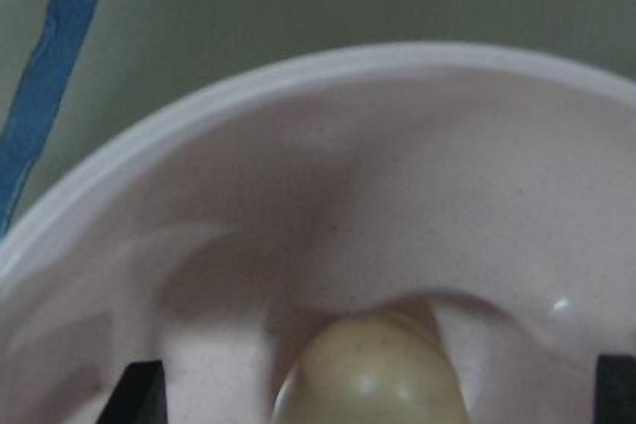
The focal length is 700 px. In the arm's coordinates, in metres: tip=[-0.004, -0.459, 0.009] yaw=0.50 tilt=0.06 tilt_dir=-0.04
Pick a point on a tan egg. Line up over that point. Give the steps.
Tan egg: at (368, 405)
Spot straight below the gripper: (374, 376)
Error right in the picture: about -0.004 m
Error up in the picture: about 0.005 m (as if seen from straight overhead; perspective puts the point's pixel below the landing spot)
Picture right, in the arm's axes = (cos(yaw), sin(yaw)) = (cos(0.50), sin(0.50)) = (0.878, 0.479)
Picture up, in the arm's axes = (-sin(yaw), cos(yaw)) = (-0.479, 0.878)
Move = error right * picture right + error up * picture up = -0.004 * (0.878, 0.479) + 0.005 * (-0.479, 0.878) = (-0.006, 0.002) m
New position = tip + move = (-0.004, -0.459) + (-0.006, 0.002) = (-0.010, -0.457) m
Distance to move = sqrt((-0.006)^2 + 0.002^2) = 0.006 m
Lined up already (within 0.02 m)? 0.006 < 0.02, so yes
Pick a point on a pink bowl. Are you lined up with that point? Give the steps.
Pink bowl: at (439, 138)
Spot straight below the gripper: (374, 376)
Error right in the picture: about 0.015 m
Error up in the picture: about 0.054 m
Picture right, in the arm's axes = (cos(yaw), sin(yaw)) = (cos(0.50), sin(0.50)) = (0.878, 0.479)
Picture up, in the arm's axes = (-sin(yaw), cos(yaw)) = (-0.479, 0.878)
Move = error right * picture right + error up * picture up = 0.015 * (0.878, 0.479) + 0.054 * (-0.479, 0.878) = (-0.013, 0.055) m
New position = tip + move = (-0.004, -0.459) + (-0.013, 0.055) = (-0.017, -0.404) m
Distance to move = sqrt((-0.013)^2 + 0.055^2) = 0.057 m
Lined up (within 0.02 m)? 0.057 >= 0.02, so no
